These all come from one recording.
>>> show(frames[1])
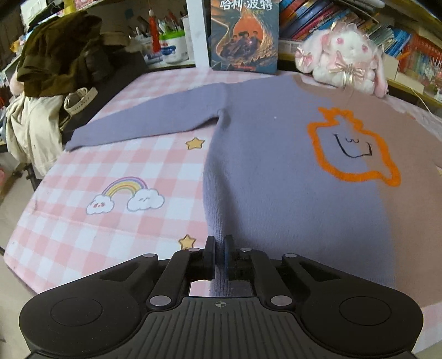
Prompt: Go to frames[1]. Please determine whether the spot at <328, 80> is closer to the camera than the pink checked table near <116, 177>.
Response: No.

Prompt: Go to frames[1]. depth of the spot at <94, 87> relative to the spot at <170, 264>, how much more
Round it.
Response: 10 in.

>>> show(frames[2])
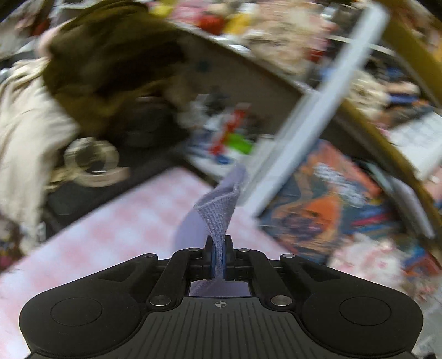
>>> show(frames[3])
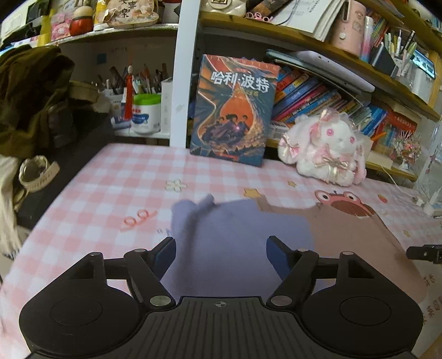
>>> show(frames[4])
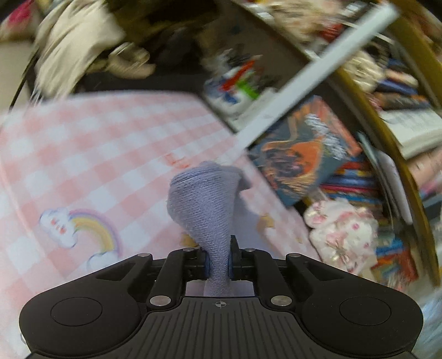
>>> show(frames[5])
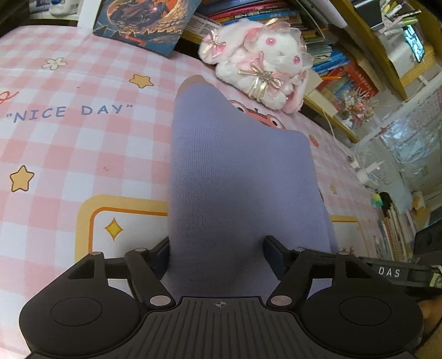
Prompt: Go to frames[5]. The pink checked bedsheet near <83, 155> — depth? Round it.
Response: 6 in.

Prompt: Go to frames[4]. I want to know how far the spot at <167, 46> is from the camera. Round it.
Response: 14 in.

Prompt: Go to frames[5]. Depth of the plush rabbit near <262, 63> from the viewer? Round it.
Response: 12 in.

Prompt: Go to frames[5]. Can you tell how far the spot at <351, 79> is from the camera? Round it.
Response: 19 in.

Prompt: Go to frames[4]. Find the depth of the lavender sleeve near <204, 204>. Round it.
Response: 5 in.

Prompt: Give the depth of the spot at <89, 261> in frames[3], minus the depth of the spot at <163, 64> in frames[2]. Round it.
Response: -10 in.

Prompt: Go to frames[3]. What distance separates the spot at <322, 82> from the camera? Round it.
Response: 18 in.

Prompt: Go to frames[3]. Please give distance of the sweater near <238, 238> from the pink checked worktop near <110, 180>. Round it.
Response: 10 in.

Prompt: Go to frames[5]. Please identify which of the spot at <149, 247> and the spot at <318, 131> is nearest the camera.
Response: The spot at <149, 247>.

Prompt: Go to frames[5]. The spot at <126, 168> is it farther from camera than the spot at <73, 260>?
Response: Yes.

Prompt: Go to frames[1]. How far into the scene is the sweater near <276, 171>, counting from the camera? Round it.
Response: 9 in.

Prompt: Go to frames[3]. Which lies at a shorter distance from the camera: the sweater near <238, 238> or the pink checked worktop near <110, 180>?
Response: The sweater.

